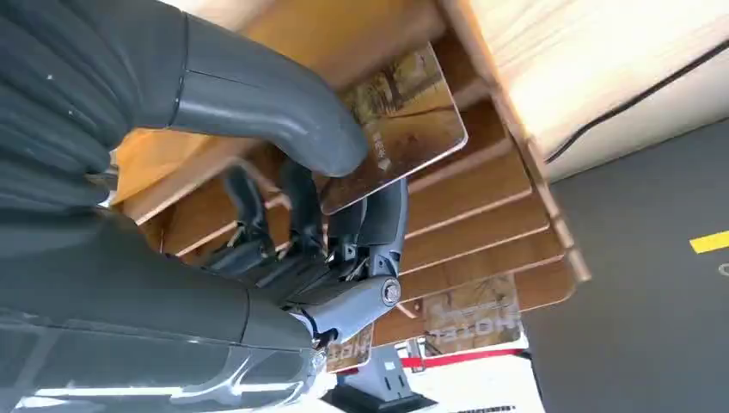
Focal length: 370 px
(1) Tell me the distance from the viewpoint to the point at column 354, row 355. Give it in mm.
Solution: It's roughly 238 mm from the lens.
